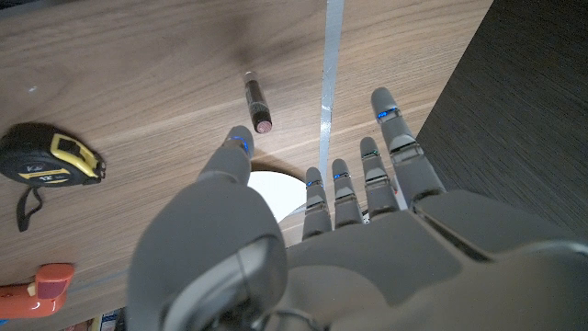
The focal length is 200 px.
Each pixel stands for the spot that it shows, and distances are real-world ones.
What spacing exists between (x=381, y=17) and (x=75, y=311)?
1.004 metres

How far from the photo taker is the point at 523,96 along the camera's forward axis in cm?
94.0

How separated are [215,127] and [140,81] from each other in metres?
0.088

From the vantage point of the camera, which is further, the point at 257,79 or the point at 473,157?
the point at 473,157

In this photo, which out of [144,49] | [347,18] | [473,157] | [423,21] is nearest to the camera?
[144,49]

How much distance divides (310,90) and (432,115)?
50.41 inches

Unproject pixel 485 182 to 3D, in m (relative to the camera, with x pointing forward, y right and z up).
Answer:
(1.010, 0.945, -0.031)

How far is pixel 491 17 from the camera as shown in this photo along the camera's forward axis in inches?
41.85

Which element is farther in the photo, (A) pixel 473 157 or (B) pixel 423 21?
(A) pixel 473 157

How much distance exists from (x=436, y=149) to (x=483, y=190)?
29.8 cm

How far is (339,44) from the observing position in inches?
9.39

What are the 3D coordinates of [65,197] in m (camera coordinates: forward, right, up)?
(0.285, -0.321, -0.028)

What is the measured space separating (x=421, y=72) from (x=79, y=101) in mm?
426

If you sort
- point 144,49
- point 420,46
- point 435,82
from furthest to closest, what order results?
1. point 435,82
2. point 420,46
3. point 144,49

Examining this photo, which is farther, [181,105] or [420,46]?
[420,46]

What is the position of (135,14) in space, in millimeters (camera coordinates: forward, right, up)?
(168, -131, 122)

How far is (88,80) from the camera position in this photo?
0.192 meters

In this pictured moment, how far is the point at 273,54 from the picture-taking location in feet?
0.737

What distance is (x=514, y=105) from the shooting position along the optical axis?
0.961 m

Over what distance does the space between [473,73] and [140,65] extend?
1.489 m

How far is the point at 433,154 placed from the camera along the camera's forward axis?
1.206m

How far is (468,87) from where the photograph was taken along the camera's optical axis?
111.2 cm

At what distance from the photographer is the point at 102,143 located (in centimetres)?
24.3
